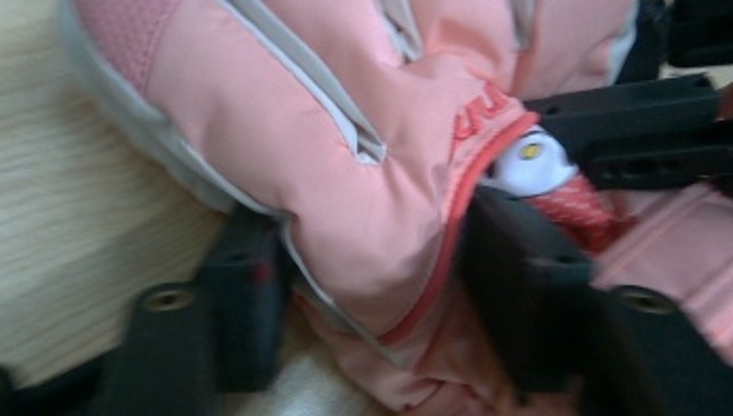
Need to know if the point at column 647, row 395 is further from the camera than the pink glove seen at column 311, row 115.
No.

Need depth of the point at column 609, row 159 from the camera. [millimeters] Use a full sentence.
The distance from the camera to the point at column 609, row 159 is 82 millimeters.

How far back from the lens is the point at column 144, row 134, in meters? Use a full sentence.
Measured from the camera, the point at column 144, row 134 is 0.083 meters away.

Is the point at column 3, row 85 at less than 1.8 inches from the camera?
No.

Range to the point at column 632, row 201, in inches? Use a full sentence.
In this image, the depth of the point at column 632, row 201 is roughly 3.4 inches.

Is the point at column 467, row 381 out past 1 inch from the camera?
Yes.

